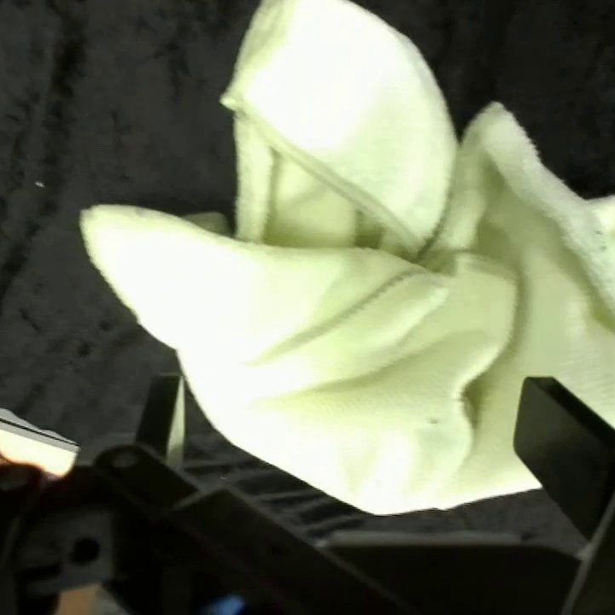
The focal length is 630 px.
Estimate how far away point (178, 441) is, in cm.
13.6
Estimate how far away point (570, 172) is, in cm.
23.4
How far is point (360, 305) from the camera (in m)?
0.22
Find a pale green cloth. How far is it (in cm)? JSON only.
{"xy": [419, 278], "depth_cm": 21.3}
